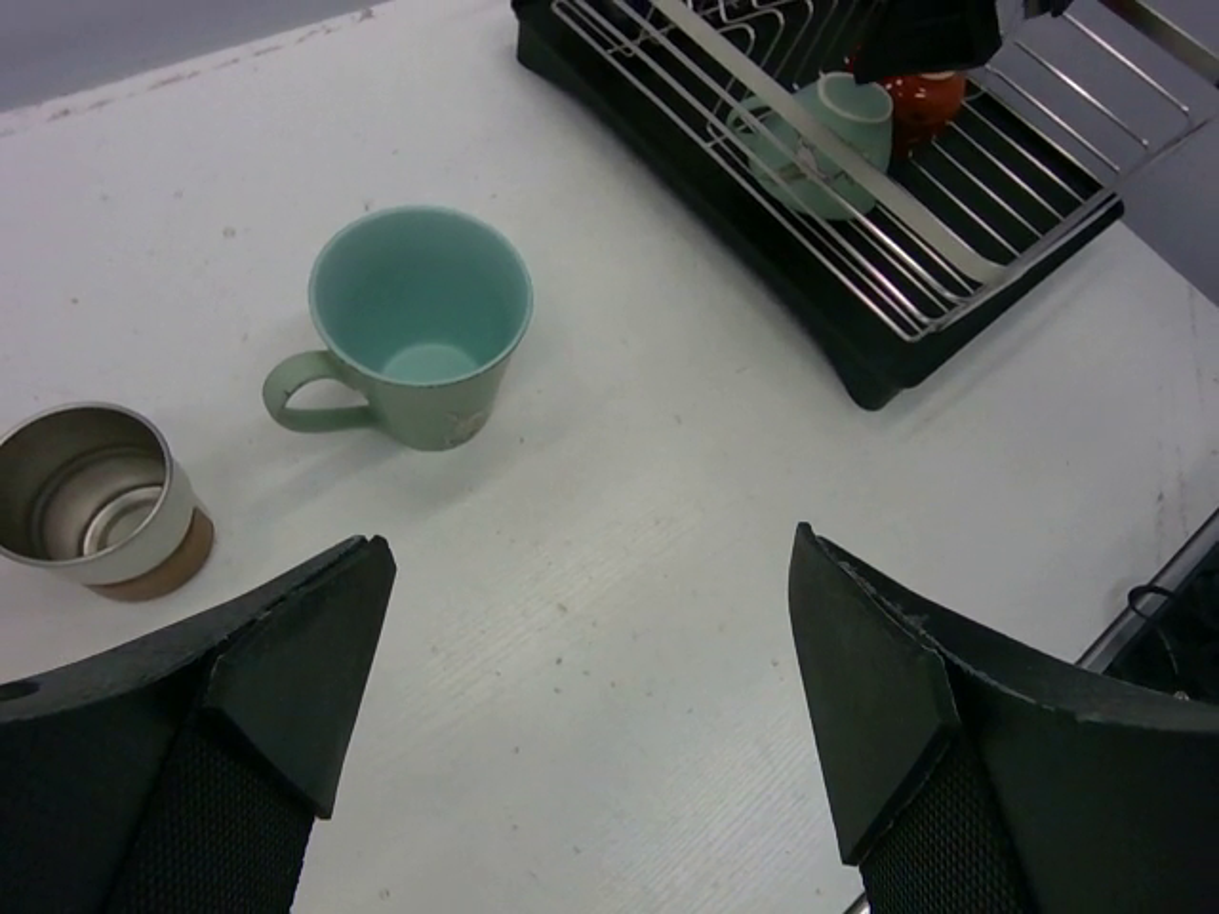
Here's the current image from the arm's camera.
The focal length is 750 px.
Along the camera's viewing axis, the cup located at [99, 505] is 374mm out.
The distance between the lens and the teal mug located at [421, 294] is 419mm.
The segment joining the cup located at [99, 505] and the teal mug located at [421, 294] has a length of 198mm.
